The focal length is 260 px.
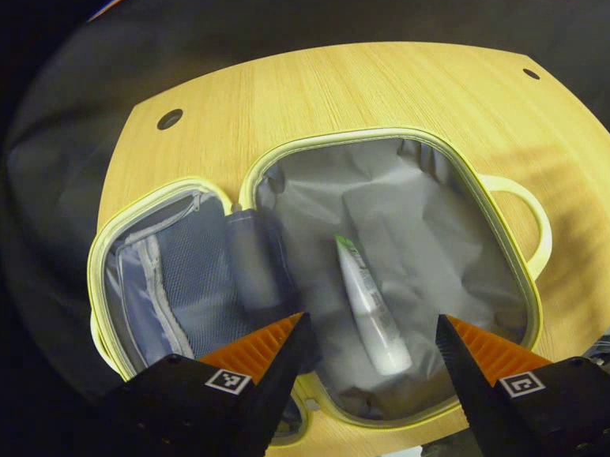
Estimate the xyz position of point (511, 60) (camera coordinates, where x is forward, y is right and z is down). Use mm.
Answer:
(358, 510, -530)

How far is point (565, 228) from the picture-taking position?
0.214 metres

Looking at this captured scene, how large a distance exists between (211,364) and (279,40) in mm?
574

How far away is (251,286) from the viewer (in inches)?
7.46

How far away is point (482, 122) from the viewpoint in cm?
29.4

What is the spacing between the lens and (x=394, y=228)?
0.257m

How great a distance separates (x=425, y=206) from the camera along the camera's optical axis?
9.99 inches

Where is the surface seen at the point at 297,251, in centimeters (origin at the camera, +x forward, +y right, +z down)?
(26.0, -0.8, 2.7)

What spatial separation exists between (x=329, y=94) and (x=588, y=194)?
493 millimetres

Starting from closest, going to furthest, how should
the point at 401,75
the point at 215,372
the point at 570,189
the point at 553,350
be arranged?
1. the point at 215,372
2. the point at 553,350
3. the point at 570,189
4. the point at 401,75

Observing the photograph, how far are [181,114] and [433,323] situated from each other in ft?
1.720

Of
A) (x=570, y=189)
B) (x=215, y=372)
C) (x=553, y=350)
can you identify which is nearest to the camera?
(x=215, y=372)

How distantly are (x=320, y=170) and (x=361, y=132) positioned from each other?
0.064m

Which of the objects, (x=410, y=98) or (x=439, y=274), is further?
(x=410, y=98)

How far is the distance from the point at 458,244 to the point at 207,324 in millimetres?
267

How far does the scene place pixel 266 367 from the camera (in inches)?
3.69

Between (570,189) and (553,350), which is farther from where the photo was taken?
(570,189)

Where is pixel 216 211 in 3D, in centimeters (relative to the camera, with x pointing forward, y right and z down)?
(24.3, -9.0, -1.8)

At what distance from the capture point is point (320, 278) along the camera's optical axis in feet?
0.804

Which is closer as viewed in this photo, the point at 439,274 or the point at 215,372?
the point at 215,372

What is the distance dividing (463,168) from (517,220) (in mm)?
126

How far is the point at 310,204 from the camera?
280mm

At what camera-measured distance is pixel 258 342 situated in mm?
115
